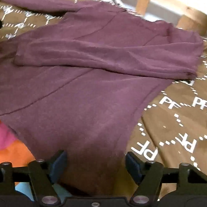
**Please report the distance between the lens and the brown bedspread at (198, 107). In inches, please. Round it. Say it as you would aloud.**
ten inches

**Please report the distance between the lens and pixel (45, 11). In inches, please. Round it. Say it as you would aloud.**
sixteen inches

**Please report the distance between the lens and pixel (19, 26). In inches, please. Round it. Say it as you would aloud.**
fifteen inches

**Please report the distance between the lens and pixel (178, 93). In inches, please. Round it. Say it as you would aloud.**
eleven inches

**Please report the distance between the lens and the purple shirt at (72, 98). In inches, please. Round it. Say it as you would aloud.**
nine inches

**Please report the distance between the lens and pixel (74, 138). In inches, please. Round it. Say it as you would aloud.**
seven inches

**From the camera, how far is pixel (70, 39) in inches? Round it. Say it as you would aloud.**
fourteen inches

